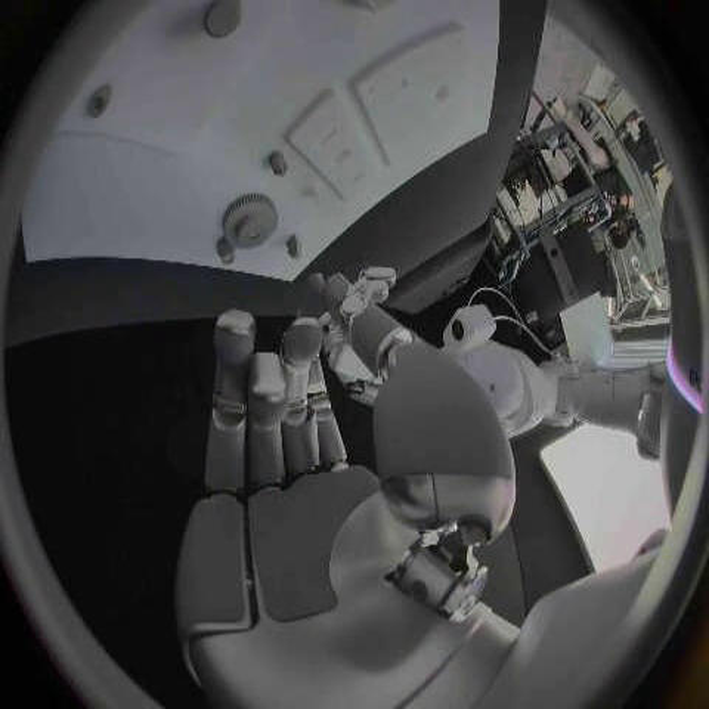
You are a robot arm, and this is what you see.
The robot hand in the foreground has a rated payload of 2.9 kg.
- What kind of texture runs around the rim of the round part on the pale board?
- Its rim is lined with small, evenly spaced teeth.
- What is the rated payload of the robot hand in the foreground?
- The foreground robot hand has a rated payload of 2.9 kg.
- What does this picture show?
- A fisheye view from a robot's wrist shows its grey jointed hand in front of a pale board with a toothed gear and small pegs, with a second robot hand nearby and cluttered equipment in the background.
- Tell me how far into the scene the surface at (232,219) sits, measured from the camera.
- The z-distance from the camera to the surface at (232,219) is 158 mm.
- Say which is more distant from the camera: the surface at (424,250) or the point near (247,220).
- Comparing the point near (247,220) and the surface at (424,250), the more distant object is the surface at (424,250).
